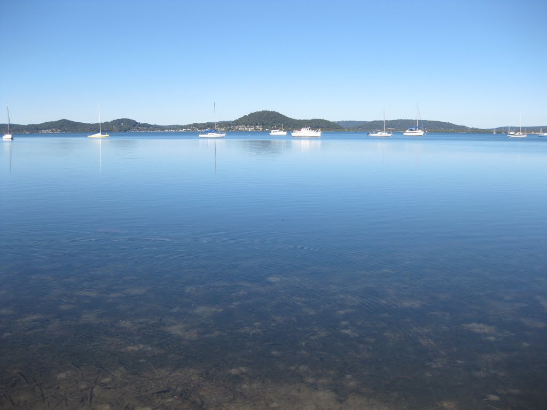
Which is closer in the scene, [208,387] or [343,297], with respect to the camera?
[208,387]

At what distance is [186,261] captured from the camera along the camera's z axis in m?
12.0

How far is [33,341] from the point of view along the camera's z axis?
7648mm

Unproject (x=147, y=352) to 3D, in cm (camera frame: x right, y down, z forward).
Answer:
(-204, 239, 732)

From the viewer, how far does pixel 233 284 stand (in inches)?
409

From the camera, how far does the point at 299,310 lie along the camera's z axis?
8984 millimetres

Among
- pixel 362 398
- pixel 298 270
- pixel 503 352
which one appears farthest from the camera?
pixel 298 270

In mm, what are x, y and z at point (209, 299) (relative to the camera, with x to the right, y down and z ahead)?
(-1353, 1982, 9484)

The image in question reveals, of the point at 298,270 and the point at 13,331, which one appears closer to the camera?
the point at 13,331

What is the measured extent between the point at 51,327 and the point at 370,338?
5728mm

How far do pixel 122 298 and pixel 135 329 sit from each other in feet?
5.36

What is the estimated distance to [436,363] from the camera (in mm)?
7156

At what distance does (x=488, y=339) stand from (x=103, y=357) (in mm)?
6495

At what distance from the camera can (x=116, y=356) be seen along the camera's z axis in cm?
719

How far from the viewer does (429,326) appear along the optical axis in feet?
27.4

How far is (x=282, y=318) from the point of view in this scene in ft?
28.2

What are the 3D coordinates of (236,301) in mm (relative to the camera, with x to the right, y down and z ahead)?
(-772, 2005, 9383)

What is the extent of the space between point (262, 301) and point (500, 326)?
4.56 meters

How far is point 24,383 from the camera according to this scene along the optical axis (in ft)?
21.3

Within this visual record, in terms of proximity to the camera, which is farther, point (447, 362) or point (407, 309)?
point (407, 309)

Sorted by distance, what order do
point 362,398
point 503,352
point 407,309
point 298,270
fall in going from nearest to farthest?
point 362,398 → point 503,352 → point 407,309 → point 298,270

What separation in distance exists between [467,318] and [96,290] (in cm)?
773

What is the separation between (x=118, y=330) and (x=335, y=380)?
155 inches
